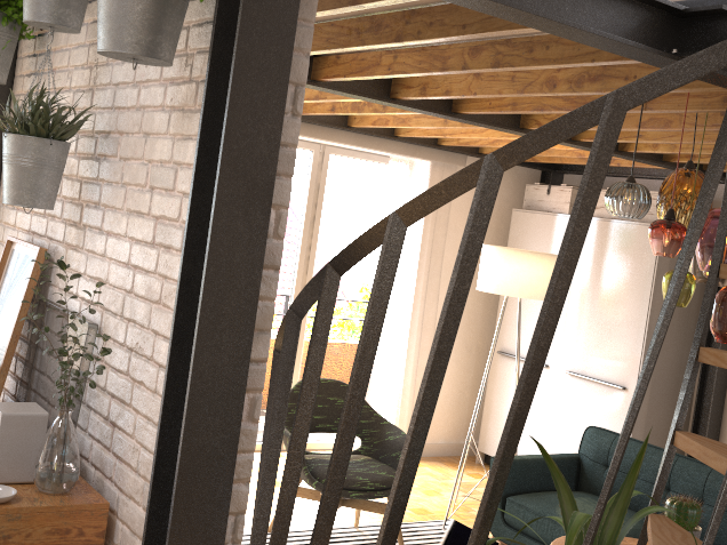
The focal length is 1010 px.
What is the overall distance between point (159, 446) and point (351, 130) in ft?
16.1

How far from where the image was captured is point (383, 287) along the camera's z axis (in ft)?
6.80

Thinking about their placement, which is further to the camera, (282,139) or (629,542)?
(629,542)

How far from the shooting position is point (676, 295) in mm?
1730

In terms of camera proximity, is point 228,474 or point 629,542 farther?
point 629,542

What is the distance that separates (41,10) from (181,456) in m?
1.45

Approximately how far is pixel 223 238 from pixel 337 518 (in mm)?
4150

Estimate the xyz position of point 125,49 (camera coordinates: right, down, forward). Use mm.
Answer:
(-533, -500, 2299)

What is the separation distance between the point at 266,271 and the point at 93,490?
86 cm

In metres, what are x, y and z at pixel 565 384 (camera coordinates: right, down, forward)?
(1.43, 0.79, 7.13)

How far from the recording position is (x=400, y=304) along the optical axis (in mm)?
7464

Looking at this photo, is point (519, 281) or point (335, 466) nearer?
point (335, 466)

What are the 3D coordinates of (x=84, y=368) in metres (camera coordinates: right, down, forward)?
(-0.78, 0.27, 2.90)

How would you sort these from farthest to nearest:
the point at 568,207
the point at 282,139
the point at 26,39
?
the point at 568,207 > the point at 26,39 > the point at 282,139

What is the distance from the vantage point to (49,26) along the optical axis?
9.75 feet

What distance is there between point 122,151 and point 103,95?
0.29 meters

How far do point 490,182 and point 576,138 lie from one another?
3.94 meters

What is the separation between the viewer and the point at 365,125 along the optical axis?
6.81 m

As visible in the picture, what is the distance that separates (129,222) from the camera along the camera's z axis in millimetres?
2805

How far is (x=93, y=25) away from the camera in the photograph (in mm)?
3237

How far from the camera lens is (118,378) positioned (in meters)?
2.77

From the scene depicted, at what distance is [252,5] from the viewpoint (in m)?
2.11

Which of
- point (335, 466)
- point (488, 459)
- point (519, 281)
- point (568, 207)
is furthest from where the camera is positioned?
point (488, 459)
